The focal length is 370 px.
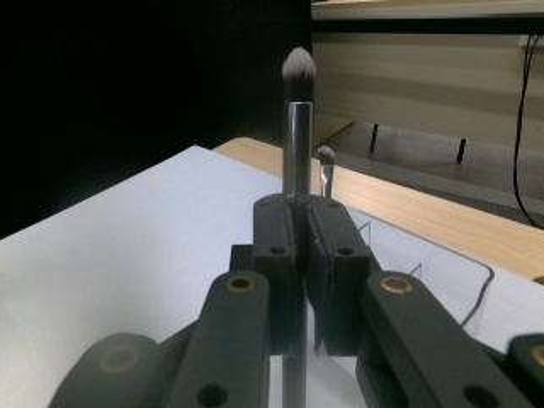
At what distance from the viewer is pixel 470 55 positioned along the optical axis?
1250 millimetres

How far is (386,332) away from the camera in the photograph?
60mm

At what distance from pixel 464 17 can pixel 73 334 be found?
3.254 feet

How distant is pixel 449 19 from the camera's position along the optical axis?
88.6 cm

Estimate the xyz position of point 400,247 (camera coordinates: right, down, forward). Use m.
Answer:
(0.087, 0.029, 0.252)

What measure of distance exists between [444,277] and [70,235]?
1.460 ft

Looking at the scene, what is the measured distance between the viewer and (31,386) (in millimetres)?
298

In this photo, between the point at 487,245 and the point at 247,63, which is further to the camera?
the point at 247,63

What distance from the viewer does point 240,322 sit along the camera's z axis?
0.06 metres

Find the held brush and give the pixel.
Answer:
(298, 119)

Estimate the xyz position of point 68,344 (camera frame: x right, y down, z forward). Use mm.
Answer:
(-185, 128, 330)

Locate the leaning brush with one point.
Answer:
(325, 169)

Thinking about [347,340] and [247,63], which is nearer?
[347,340]

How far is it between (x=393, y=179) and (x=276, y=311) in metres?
1.73

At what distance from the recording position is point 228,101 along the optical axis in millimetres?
1217

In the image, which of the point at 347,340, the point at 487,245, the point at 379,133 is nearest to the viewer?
the point at 347,340

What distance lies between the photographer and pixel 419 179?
168.5 centimetres

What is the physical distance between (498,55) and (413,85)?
0.985 ft

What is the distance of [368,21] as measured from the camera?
103.3cm
